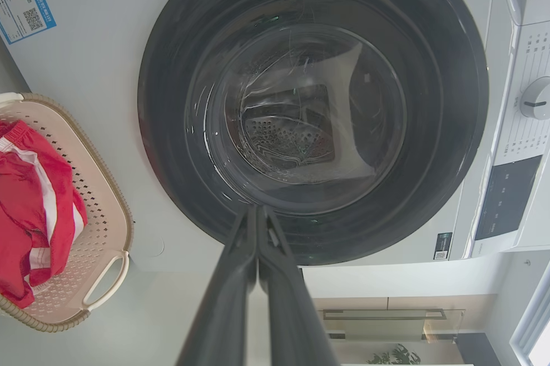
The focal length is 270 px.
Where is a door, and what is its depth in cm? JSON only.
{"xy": [451, 109], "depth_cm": 30.3}
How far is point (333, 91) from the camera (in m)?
0.387
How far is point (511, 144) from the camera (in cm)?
34.1
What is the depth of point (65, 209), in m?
0.385
